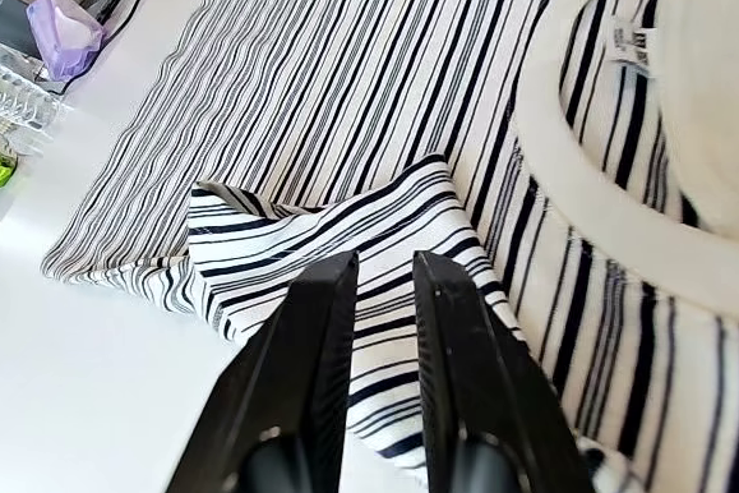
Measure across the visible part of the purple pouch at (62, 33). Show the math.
Actual size: about 9.0 cm
Endpoints: (38, 45), (93, 18)
Size in the image = sqrt((93 - 38)^2 + (45 - 18)^2) = 61 px
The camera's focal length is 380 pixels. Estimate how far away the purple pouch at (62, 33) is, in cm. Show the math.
Depth = focal length * actual size / size in the image = 380 * 9.0 / 61 = 56.1 cm
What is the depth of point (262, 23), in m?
0.337
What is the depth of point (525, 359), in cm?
6.2
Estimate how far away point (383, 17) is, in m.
0.245
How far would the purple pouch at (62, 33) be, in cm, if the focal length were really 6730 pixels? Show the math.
Depth = focal length * actual size / size in the image = 6730 * 9.0 / 61 = 993.0 cm
